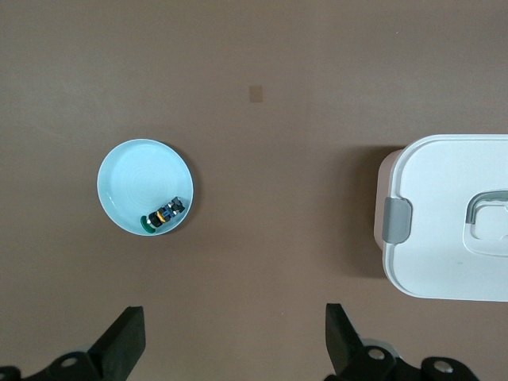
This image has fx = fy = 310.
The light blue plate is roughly 19 cm across.
